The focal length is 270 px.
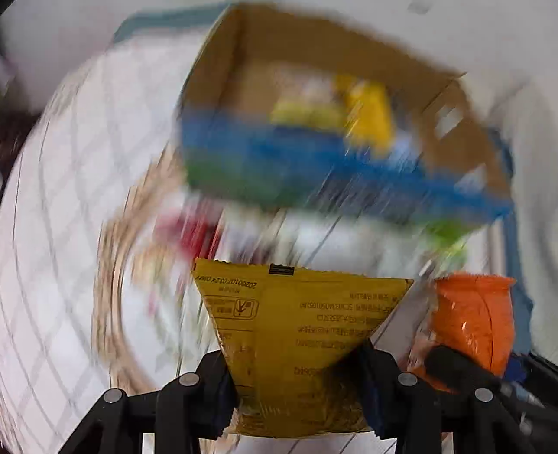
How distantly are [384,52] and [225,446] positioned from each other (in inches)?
21.30

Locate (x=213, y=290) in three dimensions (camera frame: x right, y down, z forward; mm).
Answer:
(-24, 23, 94)

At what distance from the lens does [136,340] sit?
0.684 ft

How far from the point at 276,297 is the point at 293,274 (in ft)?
0.04

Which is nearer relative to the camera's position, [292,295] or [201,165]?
[292,295]

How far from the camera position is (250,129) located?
0.17 meters

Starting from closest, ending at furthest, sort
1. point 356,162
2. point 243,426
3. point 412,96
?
point 243,426, point 356,162, point 412,96

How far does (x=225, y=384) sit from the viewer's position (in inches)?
3.16

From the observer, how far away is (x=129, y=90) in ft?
0.94

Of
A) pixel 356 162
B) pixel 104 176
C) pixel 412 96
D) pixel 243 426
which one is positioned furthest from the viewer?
pixel 412 96

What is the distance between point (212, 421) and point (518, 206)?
1319 mm

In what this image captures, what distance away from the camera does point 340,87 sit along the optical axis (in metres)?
0.35

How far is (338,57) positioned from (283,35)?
0.280ft

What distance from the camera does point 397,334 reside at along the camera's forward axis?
0.827 feet

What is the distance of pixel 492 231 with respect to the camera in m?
0.34

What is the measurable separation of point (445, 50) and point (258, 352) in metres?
1.38

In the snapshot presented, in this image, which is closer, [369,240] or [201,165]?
[201,165]

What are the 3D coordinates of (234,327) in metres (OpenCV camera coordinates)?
(-0.016, 0.035, 0.089)

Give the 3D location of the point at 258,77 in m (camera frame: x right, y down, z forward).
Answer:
(-0.032, -0.212, 0.333)

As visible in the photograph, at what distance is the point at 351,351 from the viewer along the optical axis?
91 millimetres

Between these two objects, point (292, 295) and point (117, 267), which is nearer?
point (292, 295)

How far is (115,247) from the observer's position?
227mm

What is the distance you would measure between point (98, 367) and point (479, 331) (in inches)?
12.95
